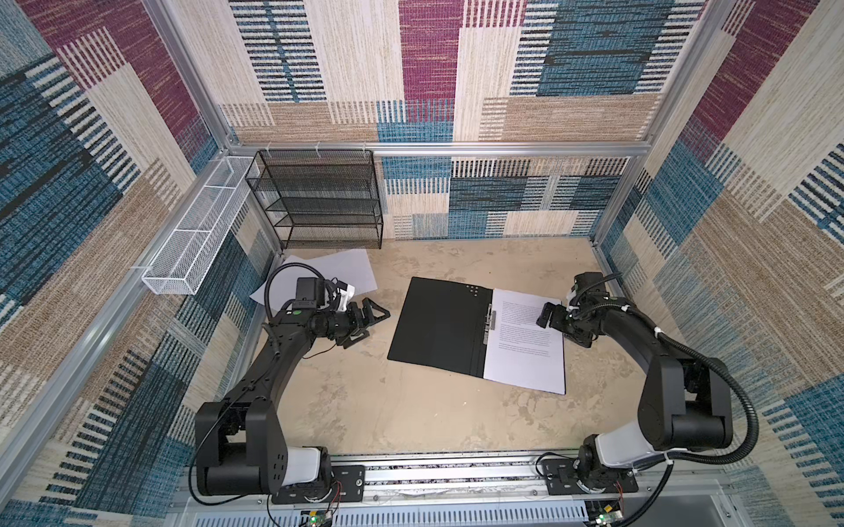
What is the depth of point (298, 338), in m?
0.574
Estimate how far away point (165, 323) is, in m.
0.734
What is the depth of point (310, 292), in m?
0.686
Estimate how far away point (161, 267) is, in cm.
68.1
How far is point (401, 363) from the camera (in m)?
0.918
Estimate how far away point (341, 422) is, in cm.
84.1
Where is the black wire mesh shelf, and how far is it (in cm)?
(312, 204), 113.8 cm
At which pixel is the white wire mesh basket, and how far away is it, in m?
(181, 268), 0.712 m
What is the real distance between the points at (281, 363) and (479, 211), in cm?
86.7
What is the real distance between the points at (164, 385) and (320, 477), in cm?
40.2
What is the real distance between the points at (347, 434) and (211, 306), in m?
0.491
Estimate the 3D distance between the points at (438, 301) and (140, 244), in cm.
74.8
